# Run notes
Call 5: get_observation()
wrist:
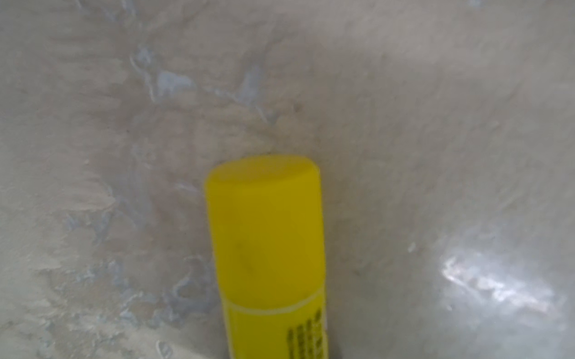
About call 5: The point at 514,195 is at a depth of 6.7 centimetres.
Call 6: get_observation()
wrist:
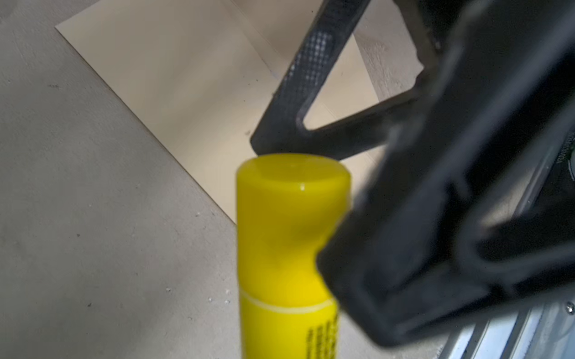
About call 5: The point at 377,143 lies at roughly 7.0 centimetres from the camera.
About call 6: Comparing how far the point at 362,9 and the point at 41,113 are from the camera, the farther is the point at 41,113.
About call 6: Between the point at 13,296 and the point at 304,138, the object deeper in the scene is the point at 13,296.
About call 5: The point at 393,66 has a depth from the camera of 6.5 centimetres.
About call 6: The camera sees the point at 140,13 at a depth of 21.8 centimetres.
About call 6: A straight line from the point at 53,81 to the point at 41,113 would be 2.0 centimetres long.
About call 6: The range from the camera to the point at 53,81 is 19.4 centimetres.
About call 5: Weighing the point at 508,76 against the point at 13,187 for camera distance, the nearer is the point at 508,76.
